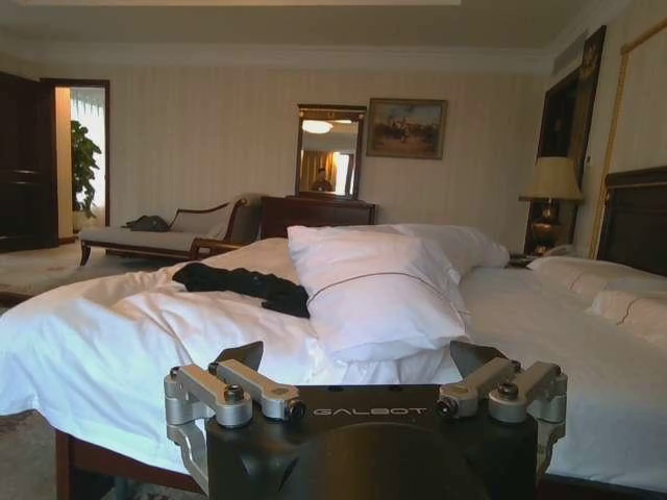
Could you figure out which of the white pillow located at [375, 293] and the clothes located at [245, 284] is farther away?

The clothes

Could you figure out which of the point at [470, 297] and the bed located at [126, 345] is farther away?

The point at [470, 297]

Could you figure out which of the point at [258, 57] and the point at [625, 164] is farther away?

The point at [258, 57]

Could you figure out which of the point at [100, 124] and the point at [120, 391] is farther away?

The point at [100, 124]

